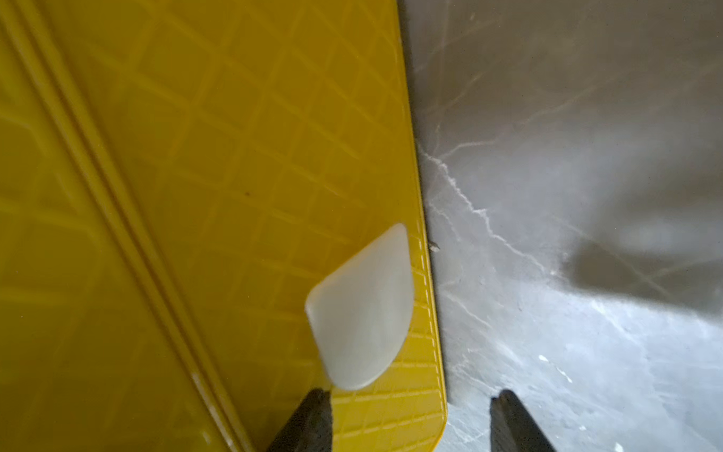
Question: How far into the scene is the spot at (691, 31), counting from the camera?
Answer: 0.058 metres

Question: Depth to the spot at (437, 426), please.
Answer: 0.158 metres

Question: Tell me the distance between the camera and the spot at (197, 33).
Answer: 0.062 metres

